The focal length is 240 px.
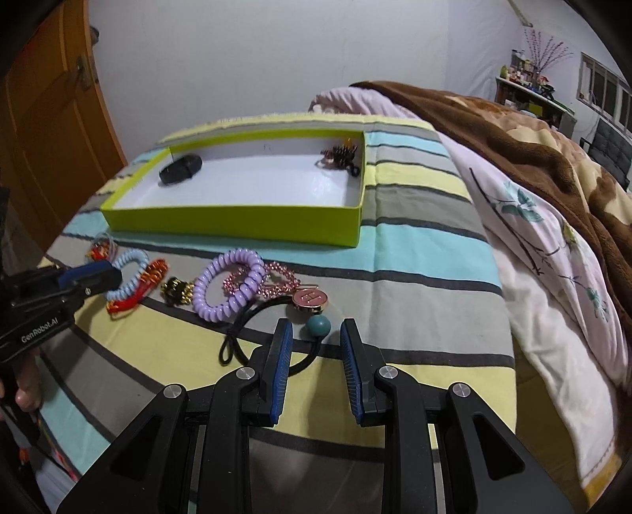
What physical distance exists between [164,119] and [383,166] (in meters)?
1.35

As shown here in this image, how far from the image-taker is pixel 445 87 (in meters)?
1.22

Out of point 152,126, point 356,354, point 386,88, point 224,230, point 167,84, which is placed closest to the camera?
point 356,354

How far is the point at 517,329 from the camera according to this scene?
240 mm

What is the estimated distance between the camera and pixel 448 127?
44.2cm

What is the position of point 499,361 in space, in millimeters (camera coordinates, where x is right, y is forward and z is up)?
(107, 102, -55)

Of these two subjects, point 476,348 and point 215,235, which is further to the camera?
point 215,235

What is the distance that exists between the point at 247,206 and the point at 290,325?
0.278 ft

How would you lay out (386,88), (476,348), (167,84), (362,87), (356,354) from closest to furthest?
1. (356,354)
2. (476,348)
3. (386,88)
4. (362,87)
5. (167,84)

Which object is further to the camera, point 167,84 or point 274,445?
point 167,84

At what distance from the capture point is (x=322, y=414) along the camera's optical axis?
10.1 centimetres

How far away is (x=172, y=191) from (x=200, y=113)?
1155 millimetres

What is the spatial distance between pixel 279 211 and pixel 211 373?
0.11 meters

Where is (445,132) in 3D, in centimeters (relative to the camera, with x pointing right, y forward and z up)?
(30.2, 43.9, 30.5)

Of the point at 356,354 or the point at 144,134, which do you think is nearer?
the point at 356,354

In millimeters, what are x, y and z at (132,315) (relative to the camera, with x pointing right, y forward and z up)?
(-135, 142, -37)

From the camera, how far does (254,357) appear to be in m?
0.09

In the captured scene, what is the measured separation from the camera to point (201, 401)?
0.219 feet

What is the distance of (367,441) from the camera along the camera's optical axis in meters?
0.09

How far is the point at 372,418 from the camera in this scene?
6.5 centimetres

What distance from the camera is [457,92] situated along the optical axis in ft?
4.14

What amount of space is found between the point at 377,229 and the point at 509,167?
43.3 centimetres

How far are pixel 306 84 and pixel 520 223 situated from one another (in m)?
1.29
